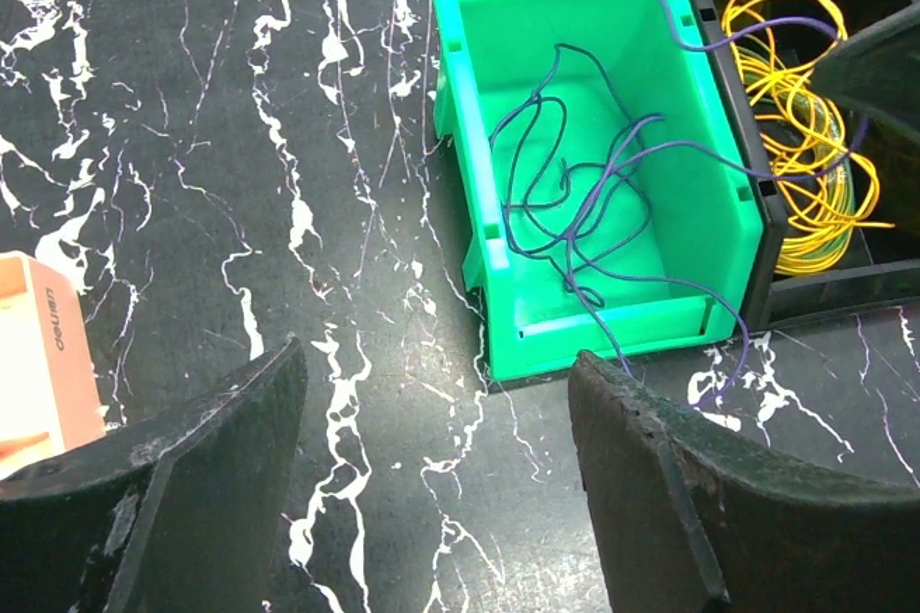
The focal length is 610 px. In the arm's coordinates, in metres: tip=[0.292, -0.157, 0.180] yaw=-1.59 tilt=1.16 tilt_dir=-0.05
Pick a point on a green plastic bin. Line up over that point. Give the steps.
Green plastic bin: pixel (508, 13)
Where the gripper would land: (415, 410)
Gap right in the picture ≈ 0.040 m
Gap up in the picture ≈ 0.182 m
Picture right, in the arm's axes = (cos(yaw), sin(yaw)) = (cos(-1.59), sin(-1.59)) = (-0.019, -1.000)
Picture up, in the arm's axes = (-sin(yaw), cos(yaw)) = (1.000, -0.019)
Move = gap right · picture right + gap up · picture up = 0.040 · (-0.019, -1.000) + 0.182 · (1.000, -0.019) = (0.181, -0.043) m
Target = tip + move = (0.292, -0.157) + (0.181, -0.043) = (0.473, -0.200) m
Distance to move = √(0.181² + (-0.043)²) = 0.186 m
Lined up to begin with (within 0.02 m)? 0.186 ≥ 0.02, so no
